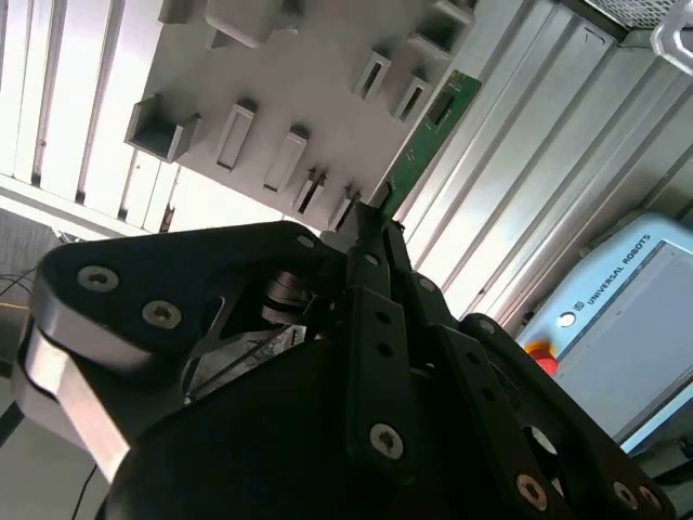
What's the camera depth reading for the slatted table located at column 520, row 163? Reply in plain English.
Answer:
Close to 37.9 centimeters.
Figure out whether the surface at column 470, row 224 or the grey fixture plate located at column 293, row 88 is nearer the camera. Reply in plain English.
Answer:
The grey fixture plate located at column 293, row 88 is closest.
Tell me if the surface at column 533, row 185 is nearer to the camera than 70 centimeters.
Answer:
yes
